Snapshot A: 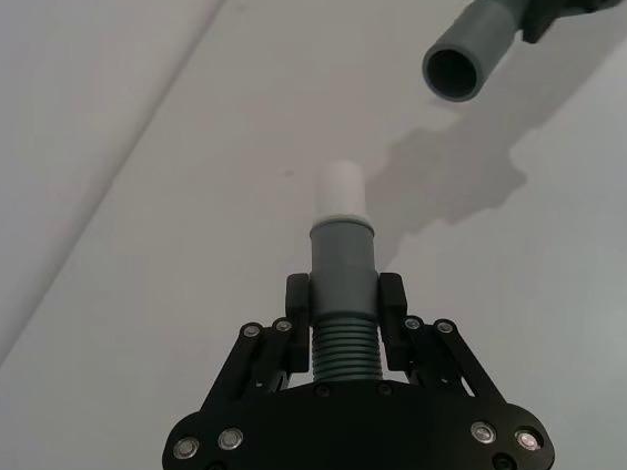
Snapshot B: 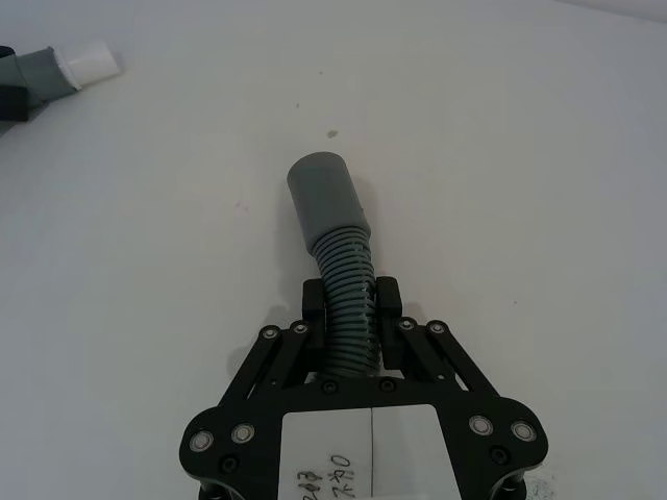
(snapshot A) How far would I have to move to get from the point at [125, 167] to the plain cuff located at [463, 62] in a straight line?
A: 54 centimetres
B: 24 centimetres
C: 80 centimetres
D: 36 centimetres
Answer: B
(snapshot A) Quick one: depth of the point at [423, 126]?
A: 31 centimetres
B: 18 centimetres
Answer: A
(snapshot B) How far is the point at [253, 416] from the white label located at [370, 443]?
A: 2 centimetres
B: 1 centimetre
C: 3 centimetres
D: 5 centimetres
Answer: C
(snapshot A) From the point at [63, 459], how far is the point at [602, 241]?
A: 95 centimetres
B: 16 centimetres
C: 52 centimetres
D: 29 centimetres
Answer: D
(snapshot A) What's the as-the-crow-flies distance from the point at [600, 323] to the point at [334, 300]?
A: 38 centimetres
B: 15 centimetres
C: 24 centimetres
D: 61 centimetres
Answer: B
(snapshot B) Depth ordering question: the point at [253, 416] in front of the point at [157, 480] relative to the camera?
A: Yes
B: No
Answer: A
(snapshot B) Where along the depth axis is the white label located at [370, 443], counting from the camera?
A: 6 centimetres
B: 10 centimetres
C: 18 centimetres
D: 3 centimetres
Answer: B
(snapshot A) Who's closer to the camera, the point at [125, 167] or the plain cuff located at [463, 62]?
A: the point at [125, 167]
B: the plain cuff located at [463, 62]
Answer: B
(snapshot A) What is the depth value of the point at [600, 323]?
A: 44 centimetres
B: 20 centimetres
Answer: B
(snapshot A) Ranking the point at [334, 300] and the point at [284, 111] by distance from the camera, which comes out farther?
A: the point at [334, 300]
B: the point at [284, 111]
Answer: B
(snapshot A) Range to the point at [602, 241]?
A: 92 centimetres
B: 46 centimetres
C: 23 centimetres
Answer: C
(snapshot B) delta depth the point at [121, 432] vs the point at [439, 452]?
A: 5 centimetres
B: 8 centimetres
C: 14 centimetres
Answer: A
